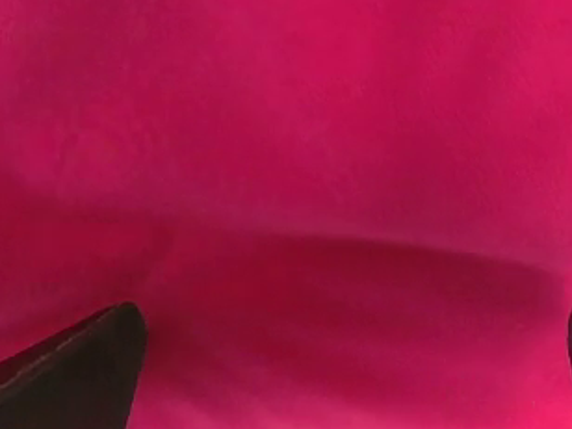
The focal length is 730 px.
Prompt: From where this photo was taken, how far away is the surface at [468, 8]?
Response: 125 mm

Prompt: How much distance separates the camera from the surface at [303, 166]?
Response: 136 mm

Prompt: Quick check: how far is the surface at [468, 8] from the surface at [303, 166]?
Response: 41 mm

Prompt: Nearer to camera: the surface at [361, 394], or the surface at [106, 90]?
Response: The surface at [106, 90]

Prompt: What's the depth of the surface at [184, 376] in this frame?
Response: 158 mm

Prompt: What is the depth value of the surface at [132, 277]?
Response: 147 mm

